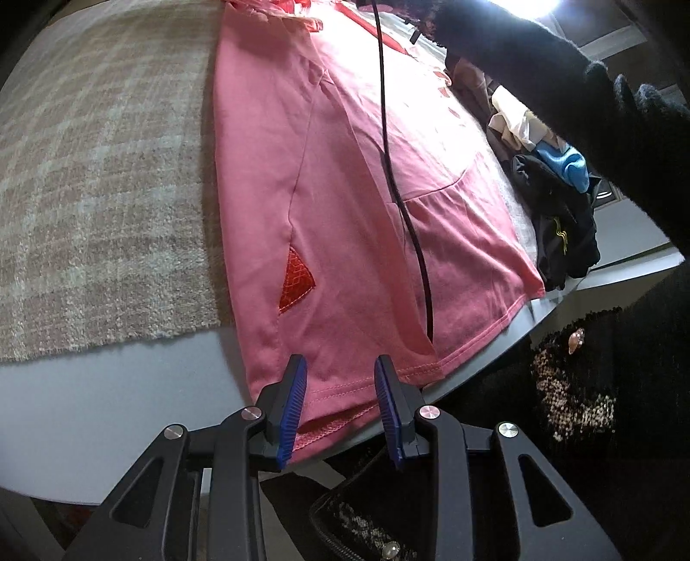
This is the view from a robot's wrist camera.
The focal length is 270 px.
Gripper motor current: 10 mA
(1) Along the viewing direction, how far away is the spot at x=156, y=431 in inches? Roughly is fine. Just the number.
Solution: 3
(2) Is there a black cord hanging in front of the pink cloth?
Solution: Yes, a black cord hangs down in front of it.
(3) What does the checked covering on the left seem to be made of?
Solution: It seems to be made of a woven, fuzzy fabric.
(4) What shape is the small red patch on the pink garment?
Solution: It is roughly triangular.
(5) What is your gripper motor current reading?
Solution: 10 mA
